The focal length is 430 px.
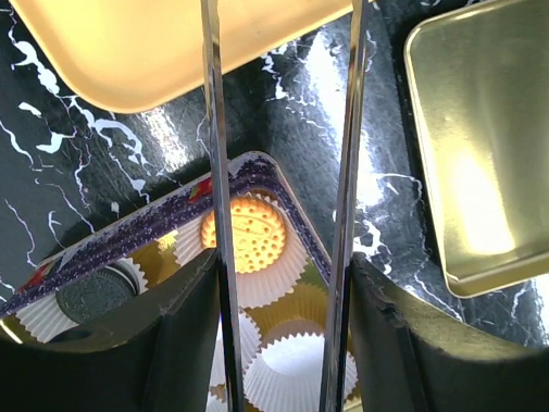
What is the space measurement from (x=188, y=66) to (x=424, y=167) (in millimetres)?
146

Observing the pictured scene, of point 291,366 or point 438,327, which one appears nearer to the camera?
point 438,327

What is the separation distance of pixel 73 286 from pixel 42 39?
0.136m

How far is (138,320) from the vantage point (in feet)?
0.278

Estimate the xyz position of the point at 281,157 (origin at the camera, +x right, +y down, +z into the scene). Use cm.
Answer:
(0.4, -2.9, 24.8)

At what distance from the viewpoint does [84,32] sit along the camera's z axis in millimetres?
213

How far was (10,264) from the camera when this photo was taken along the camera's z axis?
26.8 centimetres

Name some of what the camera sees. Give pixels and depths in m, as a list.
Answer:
- orange tray (137, 19): 0.212 m
- tin (148, 227): 0.216 m
- gold lid (528, 127): 0.246 m
- dark cookie (94, 296): 0.256 m

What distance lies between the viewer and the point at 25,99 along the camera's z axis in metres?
0.228

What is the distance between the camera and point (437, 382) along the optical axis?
60mm

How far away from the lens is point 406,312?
90 millimetres

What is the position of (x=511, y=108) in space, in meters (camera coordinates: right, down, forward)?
(0.138, -0.057, 0.241)

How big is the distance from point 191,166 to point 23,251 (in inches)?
4.69

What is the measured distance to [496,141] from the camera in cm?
24.8

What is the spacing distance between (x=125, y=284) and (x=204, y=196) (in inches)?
3.36

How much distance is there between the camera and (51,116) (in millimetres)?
233

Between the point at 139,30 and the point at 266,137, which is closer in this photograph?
the point at 139,30

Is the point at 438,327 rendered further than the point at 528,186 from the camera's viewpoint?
No
